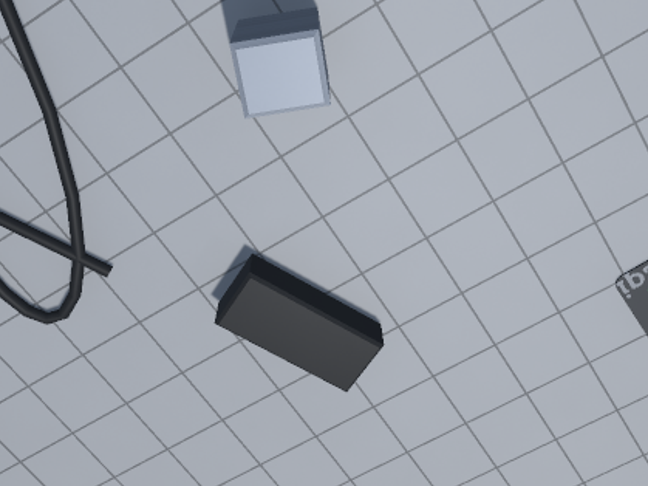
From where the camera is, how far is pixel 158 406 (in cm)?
26.6

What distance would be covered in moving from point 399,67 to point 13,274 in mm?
127

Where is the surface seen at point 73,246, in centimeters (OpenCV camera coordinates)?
(-7.1, 0.1, 23.6)

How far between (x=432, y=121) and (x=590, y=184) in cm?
4.9

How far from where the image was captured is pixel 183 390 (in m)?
0.263

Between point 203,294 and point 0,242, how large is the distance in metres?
0.060

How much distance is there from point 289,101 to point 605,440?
16.3 centimetres

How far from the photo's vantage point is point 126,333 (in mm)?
253

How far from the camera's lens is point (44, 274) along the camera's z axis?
244 mm

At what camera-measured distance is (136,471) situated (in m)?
0.278

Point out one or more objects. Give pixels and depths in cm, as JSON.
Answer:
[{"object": "block", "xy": [280, 62], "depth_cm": 18.7}]

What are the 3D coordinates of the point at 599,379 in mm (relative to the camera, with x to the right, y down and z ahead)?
(87, 43, 264)

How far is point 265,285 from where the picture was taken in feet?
0.759

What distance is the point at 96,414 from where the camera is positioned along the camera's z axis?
0.875ft

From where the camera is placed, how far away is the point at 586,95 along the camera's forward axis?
222mm
